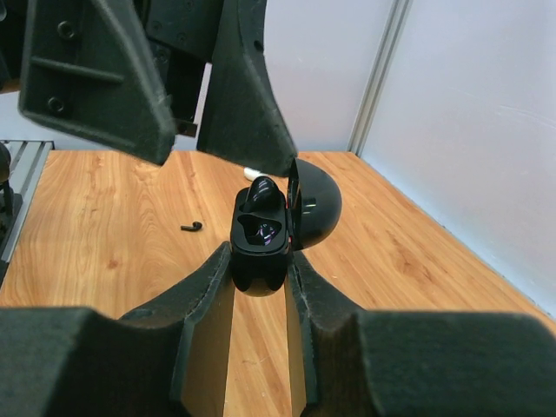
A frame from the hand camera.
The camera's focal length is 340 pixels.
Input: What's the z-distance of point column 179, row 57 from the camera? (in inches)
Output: 7.1 inches, roughly.
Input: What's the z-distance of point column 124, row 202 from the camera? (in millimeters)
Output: Point column 124, row 202 sits about 553 millimeters away.
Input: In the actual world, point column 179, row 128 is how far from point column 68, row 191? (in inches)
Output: Looks like 17.7 inches.
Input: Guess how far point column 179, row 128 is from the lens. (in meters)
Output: About 0.201 meters from the camera.
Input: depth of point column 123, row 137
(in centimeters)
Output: Looks like 11.7 centimeters.
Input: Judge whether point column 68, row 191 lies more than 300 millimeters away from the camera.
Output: Yep.
